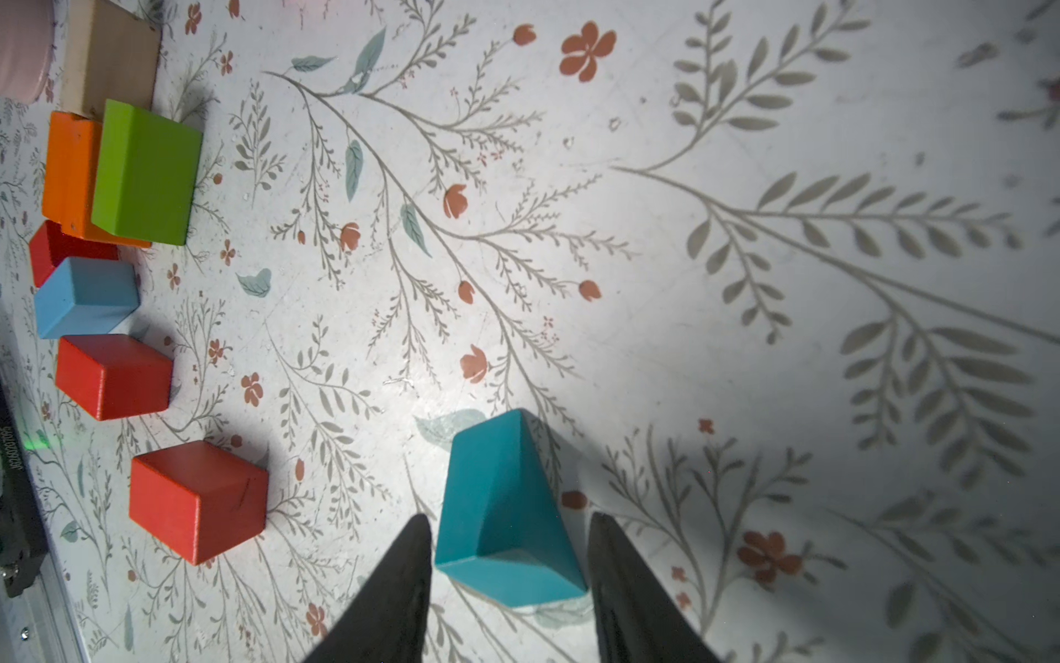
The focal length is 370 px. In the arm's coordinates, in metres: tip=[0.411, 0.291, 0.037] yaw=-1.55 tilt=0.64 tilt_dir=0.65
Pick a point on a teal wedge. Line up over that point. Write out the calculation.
Teal wedge: pixel (505, 505)
Spot straight below the gripper: (521, 530)
Error right in the picture ≈ -0.006 m
Error up in the picture ≈ 0.004 m
Picture right, in the arm's axes = (cos(yaw), sin(yaw)) = (cos(-1.55), sin(-1.55)) = (0.021, -1.000)
Picture up, in the arm's axes = (-sin(yaw), cos(yaw)) = (1.000, 0.021)
Move = error right × picture right + error up × picture up = -0.006 × (0.021, -1.000) + 0.004 × (1.000, 0.021) = (0.004, 0.006) m
New position = tip + move = (0.411, 0.291) + (0.004, 0.006) = (0.415, 0.297) m
Distance to move = √(0.004² + 0.006²) = 0.007 m
Already lined up (within 0.02 m)? 0.007 < 0.02, so yes
